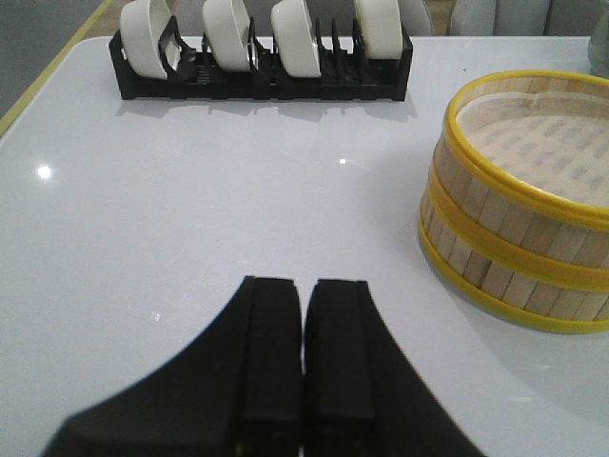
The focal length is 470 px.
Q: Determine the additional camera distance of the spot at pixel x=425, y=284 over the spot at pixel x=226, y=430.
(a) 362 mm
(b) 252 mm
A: a
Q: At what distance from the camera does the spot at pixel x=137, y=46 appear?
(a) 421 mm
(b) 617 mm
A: b
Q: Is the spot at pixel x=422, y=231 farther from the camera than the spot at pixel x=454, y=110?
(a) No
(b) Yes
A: b
